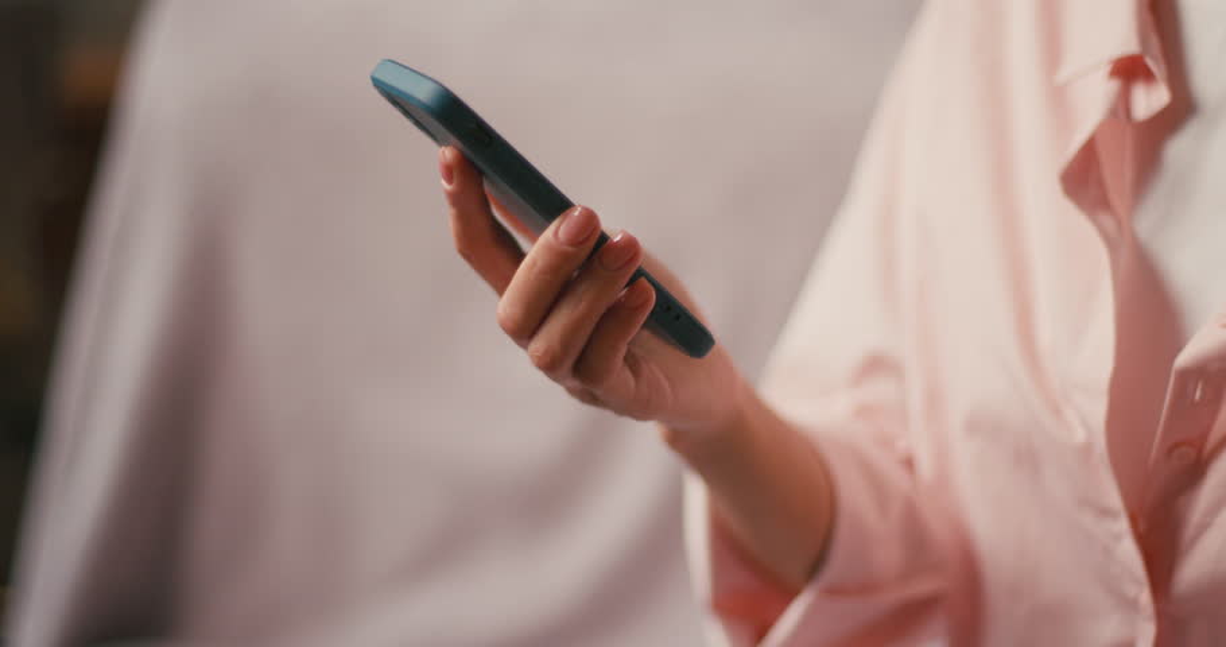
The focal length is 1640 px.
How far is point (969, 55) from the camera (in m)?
0.721
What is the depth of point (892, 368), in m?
0.734
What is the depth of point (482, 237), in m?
0.586
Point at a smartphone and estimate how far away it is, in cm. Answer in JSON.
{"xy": [516, 182], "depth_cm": 53.6}
